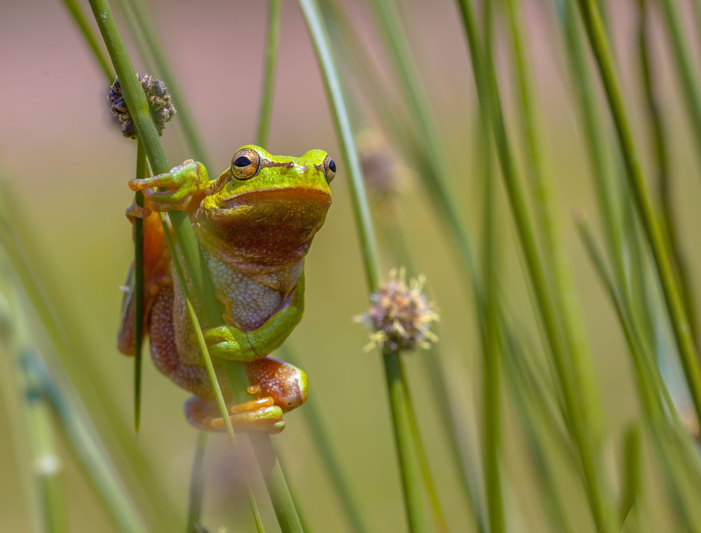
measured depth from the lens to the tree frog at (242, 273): 12 centimeters
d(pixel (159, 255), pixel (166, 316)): 1 centimeter
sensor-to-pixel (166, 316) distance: 12 centimeters
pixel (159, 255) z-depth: 12 centimeters
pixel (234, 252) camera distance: 12 centimeters
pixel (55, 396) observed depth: 12 centimeters
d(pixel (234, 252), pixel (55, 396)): 4 centimeters
